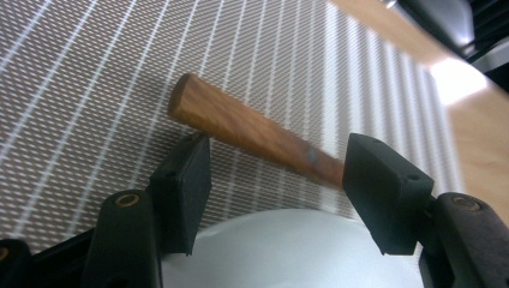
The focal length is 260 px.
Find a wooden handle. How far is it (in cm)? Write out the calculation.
Pixel: (268, 137)
Edge pixels: (249, 151), (268, 119)
Size in the image = √((268 - 249)² + (151 - 119)²) = 37 px
Physical size ≈ 1.6 cm
Distance from the camera = focal length × physical size / size in the image = 260 × 1.6 / 37 = 11.2 cm
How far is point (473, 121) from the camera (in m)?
0.27
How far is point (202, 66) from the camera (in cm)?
12.7
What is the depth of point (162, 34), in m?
0.12
